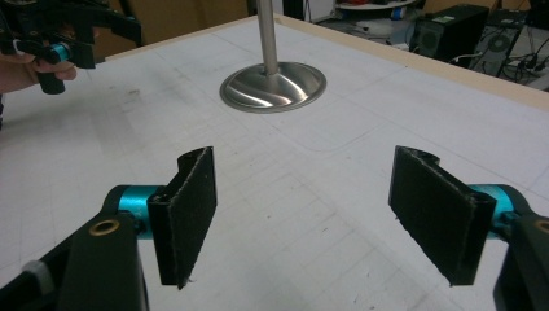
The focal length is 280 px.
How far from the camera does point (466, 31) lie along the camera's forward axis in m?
1.467

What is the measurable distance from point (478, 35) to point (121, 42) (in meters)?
2.080

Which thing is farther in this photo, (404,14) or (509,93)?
(404,14)

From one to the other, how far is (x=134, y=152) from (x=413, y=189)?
0.959 feet

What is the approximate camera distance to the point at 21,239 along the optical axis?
9.02 inches

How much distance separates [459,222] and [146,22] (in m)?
1.961

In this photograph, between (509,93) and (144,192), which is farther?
(509,93)

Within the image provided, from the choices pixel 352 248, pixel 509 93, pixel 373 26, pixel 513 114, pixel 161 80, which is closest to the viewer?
pixel 352 248

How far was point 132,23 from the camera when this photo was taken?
315 mm

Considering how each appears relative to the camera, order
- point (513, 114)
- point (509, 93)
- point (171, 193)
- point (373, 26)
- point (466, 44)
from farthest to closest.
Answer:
point (373, 26), point (466, 44), point (509, 93), point (513, 114), point (171, 193)

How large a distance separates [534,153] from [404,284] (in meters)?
0.186

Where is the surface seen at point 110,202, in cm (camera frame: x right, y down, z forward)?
(-4.4, 1.3, 7.6)

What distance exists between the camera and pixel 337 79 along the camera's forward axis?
0.390m

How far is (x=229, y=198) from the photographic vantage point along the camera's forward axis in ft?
0.794

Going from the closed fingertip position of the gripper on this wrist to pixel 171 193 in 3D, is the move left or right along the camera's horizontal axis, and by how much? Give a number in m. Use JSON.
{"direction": "left", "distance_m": 0.035}

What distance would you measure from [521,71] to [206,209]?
6.877ft

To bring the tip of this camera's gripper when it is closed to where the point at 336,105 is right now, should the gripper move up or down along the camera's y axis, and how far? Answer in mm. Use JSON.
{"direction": "up", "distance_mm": 66}

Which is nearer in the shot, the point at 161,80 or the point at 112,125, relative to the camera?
the point at 112,125

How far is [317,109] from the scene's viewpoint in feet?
1.107

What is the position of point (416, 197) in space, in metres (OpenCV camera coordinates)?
(0.044, 0.013, 0.088)

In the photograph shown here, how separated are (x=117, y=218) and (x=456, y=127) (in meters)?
0.317

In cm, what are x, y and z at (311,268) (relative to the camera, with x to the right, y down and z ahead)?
(2.5, 7.6, 18.8)

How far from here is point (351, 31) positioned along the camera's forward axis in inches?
95.69

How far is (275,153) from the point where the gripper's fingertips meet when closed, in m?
0.170

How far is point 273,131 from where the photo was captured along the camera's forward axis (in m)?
0.311

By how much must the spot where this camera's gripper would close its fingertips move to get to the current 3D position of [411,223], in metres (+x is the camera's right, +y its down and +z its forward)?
(0.035, 0.016, -0.022)

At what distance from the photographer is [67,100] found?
0.419 m
